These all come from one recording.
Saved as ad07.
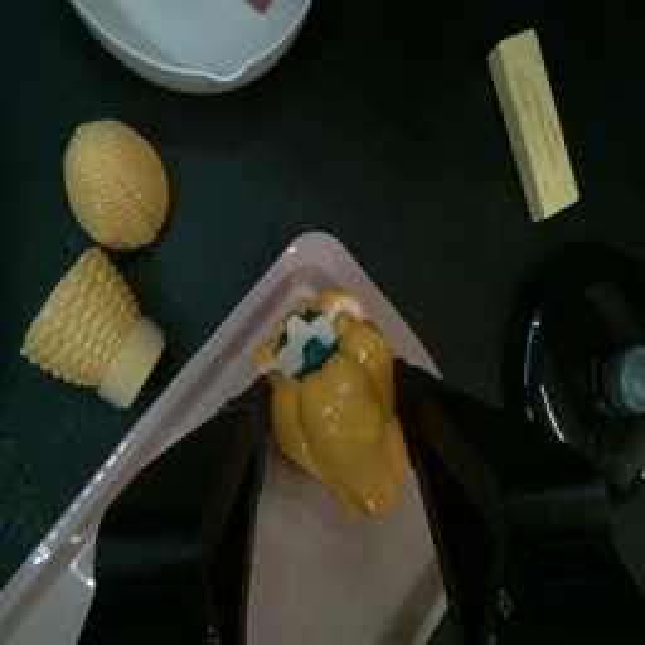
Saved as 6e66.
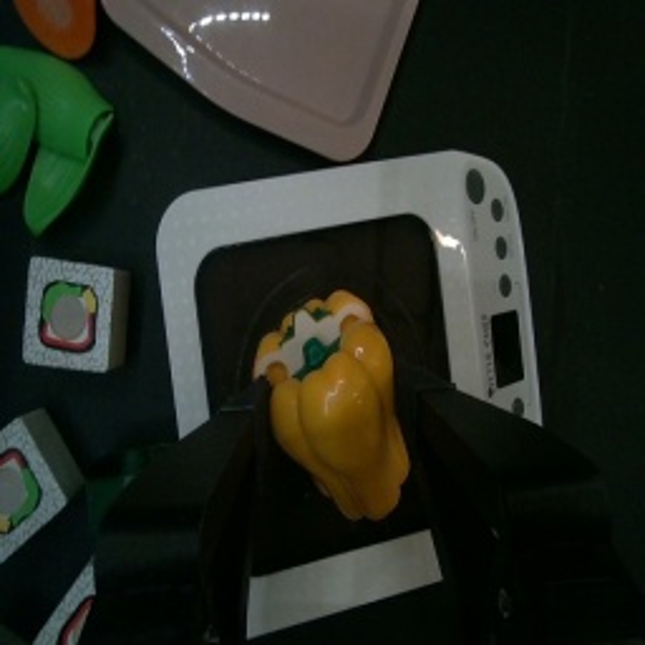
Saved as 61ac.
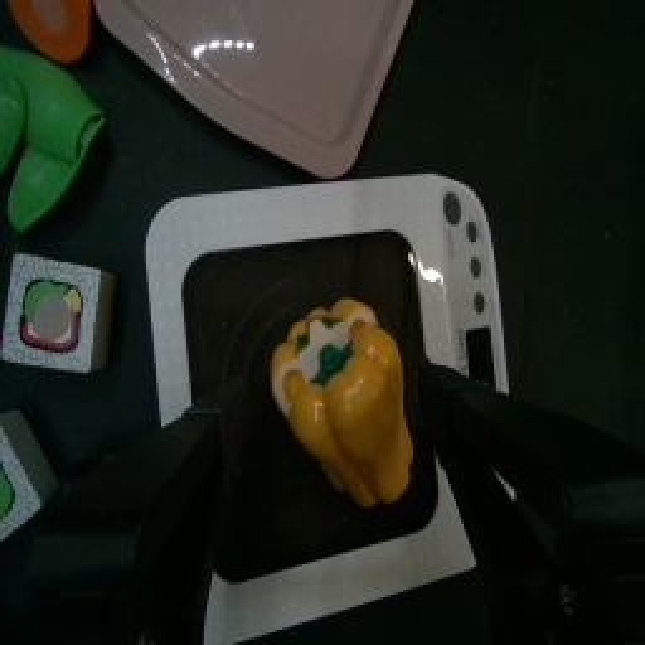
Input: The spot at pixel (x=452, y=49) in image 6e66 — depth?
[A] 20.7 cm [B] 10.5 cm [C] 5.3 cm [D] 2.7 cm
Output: A
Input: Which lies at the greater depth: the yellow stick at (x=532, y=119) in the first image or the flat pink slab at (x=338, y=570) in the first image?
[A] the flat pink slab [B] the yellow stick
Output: B
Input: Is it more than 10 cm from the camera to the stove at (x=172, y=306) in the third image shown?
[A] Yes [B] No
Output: A
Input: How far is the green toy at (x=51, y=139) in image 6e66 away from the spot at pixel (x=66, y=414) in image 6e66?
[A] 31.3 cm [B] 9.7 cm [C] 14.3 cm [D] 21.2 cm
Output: B
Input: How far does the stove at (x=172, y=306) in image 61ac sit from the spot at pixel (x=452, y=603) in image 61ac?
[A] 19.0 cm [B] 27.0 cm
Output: A
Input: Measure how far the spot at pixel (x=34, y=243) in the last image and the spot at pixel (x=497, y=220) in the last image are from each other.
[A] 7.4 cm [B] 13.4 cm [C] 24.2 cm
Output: C
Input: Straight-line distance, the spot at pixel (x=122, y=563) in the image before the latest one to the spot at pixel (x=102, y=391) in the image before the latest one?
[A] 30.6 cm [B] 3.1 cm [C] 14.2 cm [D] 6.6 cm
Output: C
